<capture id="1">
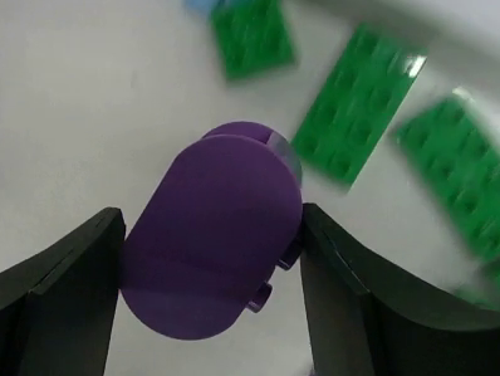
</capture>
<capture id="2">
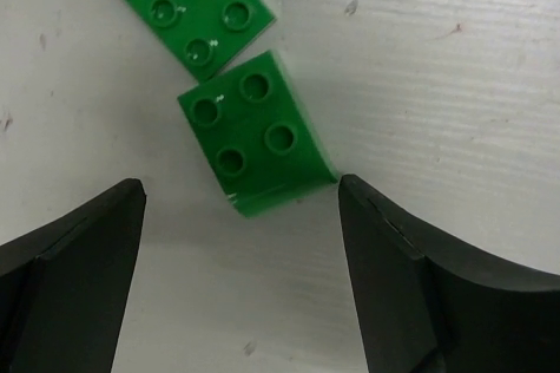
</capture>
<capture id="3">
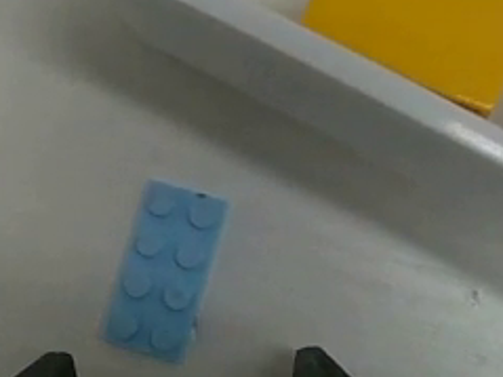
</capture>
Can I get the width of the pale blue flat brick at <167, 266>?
Roughly 1.6 centimetres
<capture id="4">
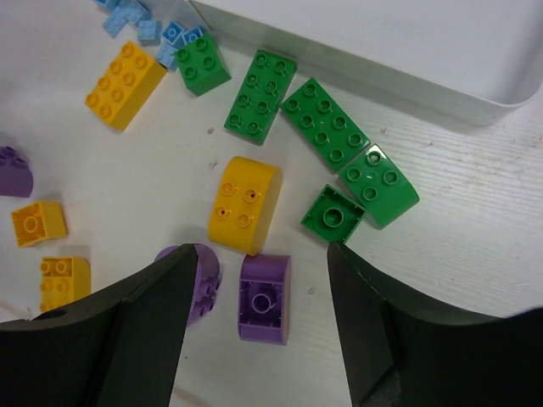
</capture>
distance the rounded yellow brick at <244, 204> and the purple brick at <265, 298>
Roughly 6.6 centimetres
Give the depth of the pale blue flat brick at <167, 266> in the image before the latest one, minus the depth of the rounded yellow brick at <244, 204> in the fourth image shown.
-5.7 centimetres
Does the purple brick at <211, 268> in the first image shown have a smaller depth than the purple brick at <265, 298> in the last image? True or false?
True
